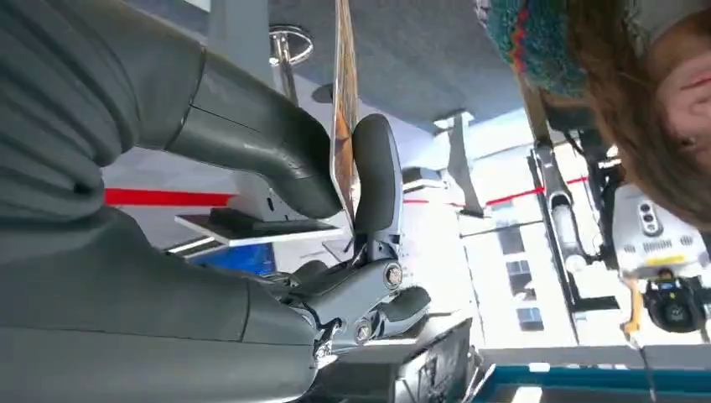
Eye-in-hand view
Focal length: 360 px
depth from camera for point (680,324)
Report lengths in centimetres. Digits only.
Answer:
151.3
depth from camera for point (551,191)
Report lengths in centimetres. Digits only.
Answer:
173.7
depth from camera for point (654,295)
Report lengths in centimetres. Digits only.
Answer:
159.1
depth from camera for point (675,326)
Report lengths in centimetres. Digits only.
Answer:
152.5
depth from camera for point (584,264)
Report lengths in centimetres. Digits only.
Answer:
165.5
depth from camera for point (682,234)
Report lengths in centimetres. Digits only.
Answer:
144.0
